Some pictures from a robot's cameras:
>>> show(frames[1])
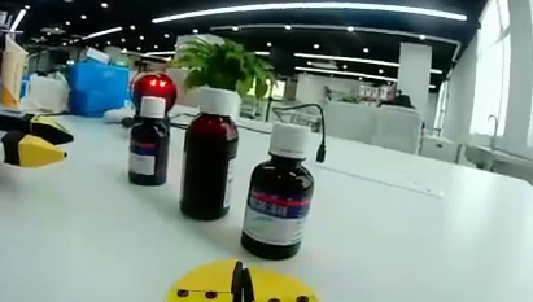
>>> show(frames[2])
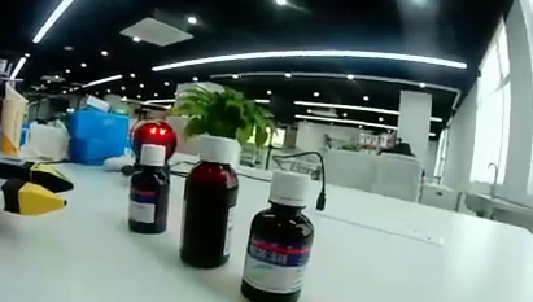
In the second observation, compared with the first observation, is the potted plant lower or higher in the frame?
lower
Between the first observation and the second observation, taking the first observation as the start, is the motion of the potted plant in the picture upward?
no
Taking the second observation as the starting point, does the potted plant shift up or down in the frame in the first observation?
up
